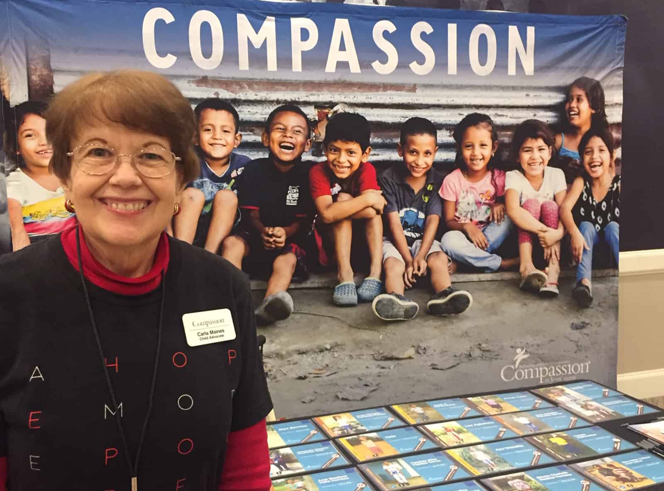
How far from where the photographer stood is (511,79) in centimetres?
310

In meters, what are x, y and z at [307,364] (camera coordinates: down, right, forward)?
(0.60, -0.12, 2.88)

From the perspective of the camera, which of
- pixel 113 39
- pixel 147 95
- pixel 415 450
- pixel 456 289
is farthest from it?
pixel 456 289

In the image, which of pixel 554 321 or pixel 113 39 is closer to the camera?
pixel 113 39

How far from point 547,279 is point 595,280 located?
311 mm

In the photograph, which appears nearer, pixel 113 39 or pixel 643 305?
pixel 113 39

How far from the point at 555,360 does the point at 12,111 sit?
304 centimetres

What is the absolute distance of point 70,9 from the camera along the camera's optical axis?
7.95 ft

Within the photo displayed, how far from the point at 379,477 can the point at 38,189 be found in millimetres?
1843

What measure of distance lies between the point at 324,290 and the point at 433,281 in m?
0.61

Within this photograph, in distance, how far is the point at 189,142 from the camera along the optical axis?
1118mm

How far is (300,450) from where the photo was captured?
211 centimetres

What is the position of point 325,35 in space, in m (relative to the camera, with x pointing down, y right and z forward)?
(-1.02, -0.03, 2.78)

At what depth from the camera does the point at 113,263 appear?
108cm

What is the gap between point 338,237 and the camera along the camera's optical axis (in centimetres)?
291

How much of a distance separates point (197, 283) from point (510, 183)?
241 centimetres

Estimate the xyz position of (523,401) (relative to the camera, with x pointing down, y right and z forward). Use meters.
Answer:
(0.70, 0.86, 2.57)

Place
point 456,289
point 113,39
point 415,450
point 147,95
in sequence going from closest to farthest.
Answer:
1. point 147,95
2. point 415,450
3. point 113,39
4. point 456,289

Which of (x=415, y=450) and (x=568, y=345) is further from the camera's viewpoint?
(x=568, y=345)

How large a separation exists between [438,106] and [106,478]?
8.15 ft

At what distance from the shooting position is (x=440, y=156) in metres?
3.05

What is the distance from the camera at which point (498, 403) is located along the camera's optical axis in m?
2.55

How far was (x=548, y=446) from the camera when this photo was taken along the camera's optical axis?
2146mm
